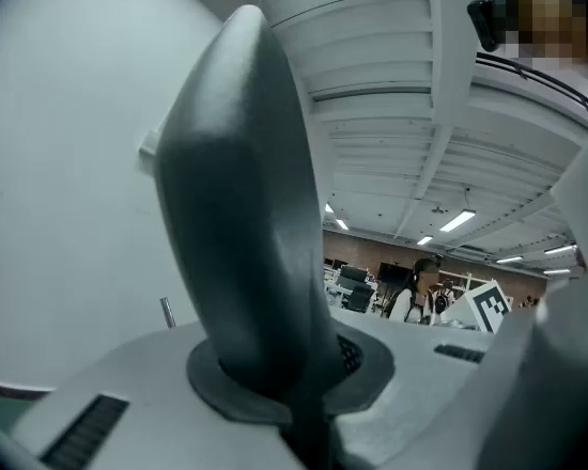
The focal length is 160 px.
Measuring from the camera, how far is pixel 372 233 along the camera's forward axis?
572.0 cm

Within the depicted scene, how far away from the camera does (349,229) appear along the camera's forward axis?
5784 millimetres

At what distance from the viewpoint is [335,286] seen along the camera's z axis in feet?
12.904

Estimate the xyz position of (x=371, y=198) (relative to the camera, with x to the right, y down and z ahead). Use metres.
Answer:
(1.811, -0.848, 3.510)

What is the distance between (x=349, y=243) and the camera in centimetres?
609.5

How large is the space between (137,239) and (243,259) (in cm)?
78.5

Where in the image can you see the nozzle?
(245,202)

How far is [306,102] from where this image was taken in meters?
1.320

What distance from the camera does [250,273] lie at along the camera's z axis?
50mm

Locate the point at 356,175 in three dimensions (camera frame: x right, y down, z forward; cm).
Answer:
(117.2, -109.9, 279.4)

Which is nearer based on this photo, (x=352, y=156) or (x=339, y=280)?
(x=352, y=156)

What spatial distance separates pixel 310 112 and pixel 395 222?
14.510 ft

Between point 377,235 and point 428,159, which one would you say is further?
point 377,235

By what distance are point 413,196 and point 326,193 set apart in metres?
1.868

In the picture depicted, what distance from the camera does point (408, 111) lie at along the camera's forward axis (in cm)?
99.9

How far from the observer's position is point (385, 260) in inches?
229.37

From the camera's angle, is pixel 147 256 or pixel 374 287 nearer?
pixel 147 256

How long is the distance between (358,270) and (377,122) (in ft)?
10.549
